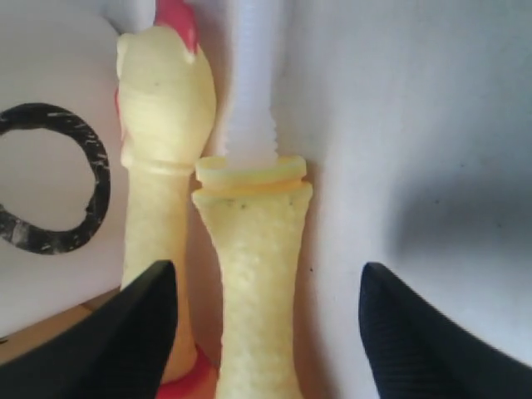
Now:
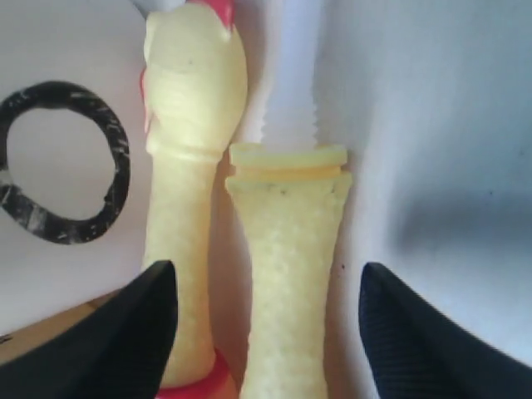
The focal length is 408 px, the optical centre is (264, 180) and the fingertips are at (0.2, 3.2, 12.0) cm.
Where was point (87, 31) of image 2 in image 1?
[61, 52]
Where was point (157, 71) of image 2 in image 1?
[128, 92]
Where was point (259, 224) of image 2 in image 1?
[224, 235]
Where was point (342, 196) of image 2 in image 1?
[302, 207]
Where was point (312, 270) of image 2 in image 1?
[277, 275]
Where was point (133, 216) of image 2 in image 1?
[113, 225]
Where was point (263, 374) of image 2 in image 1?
[234, 372]
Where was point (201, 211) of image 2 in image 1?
[176, 221]
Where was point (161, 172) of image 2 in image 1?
[136, 186]
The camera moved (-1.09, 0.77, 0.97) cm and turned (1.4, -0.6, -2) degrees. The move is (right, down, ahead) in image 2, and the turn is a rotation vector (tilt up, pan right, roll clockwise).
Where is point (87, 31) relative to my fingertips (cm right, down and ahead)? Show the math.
Same point in image 1: (61, 52)
Lens distortion: small
With the camera's turn undone = (61, 52) rotated by (-1.4, 0.6, 2) degrees = (72, 57)
Shift in y = 57 - 31 = 26 px
Pixels from centre = 57 - 180 = -123 px
Depth = (focal length * move down - pixels from centre * move ahead) / shift = (408 * 0.77 - (-123) * 0.97) / 26 = (314.16 - (-119.31)) / 26 = 433.47 / 26 = 16.7 cm
Right of the camera = (x - centre x) * depth / focal length = (87 - 264) * 16.7 / 408 = -7.2 cm
Down from the camera = (y - centre y) * depth / focal length = (31 - 180) * 16.7 / 408 = -6.1 cm
Offset = (right, down, depth) - fingertips = (-7.2, -6.1, 16.7) - (0.2, 3.2, 12.0) = (-7.4, -9.3, 4.7) cm
Between the fingers? no
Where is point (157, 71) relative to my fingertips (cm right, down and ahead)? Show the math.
Same point in image 1: (128, 92)
Lens distortion: small
With the camera's turn undone = (128, 92) rotated by (-1.4, 0.6, 2) degrees = (136, 98)
Shift in y = 98 - 71 = 27 px
Pixels from centre = 98 - 180 = -82 px
Depth = (focal length * move down - pixels from centre * move ahead) / shift = (408 * 0.77 - (-82) * 0.97) / 27 = (314.16 - (-79.54)) / 27 = 393.7 / 27 = 14.6 cm
Right of the camera = (x - centre x) * depth / focal length = (157 - 264) * 14.6 / 408 = -3.8 cm
Down from the camera = (y - centre y) * depth / focal length = (71 - 180) * 14.6 / 408 = -3.9 cm
Offset = (right, down, depth) - fingertips = (-3.8, -3.9, 14.6) - (0.2, 3.2, 12.0) = (-4.0, -7.1, 2.6) cm
Between the fingers? no
